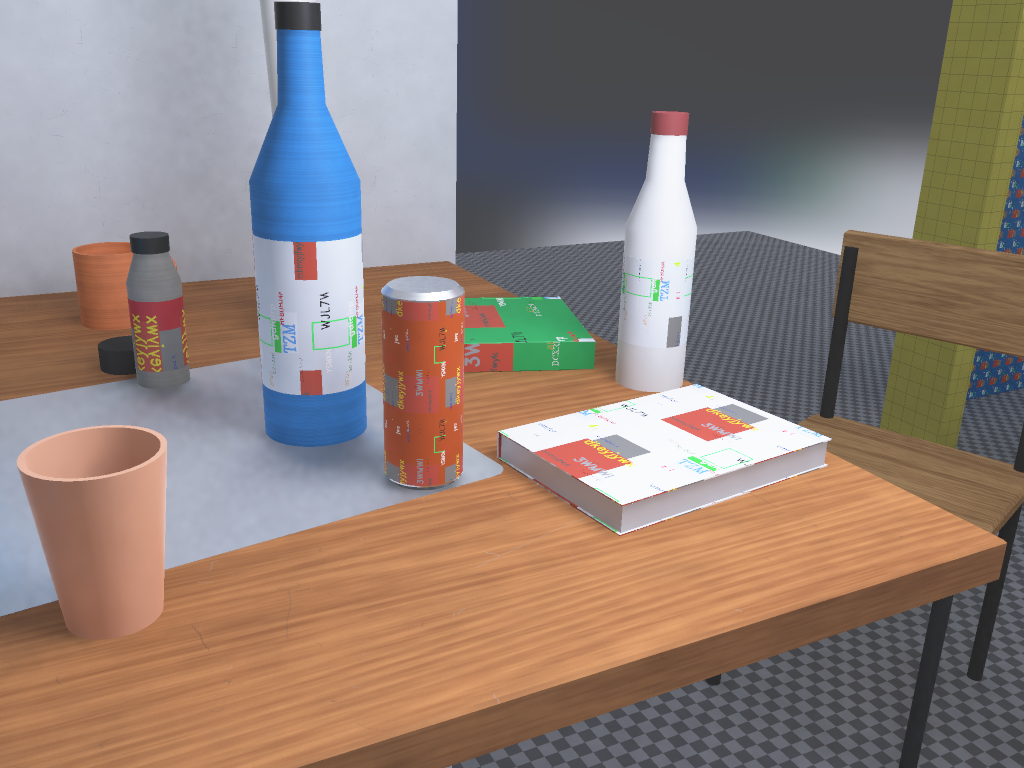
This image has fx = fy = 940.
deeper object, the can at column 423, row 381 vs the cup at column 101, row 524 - the can
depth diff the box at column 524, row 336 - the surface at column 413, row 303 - 11.3 inches
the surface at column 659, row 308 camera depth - 31.1 inches
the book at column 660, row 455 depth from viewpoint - 25.0 inches
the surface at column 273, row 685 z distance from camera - 17.0 inches
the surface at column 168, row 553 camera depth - 21.2 inches
